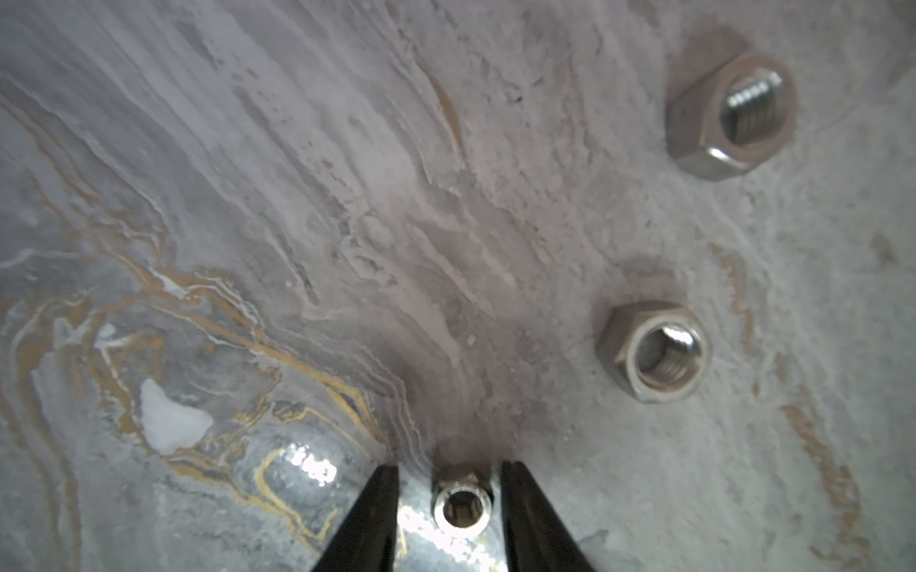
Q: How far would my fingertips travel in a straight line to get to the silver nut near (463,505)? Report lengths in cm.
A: Approximately 1.0 centimetres
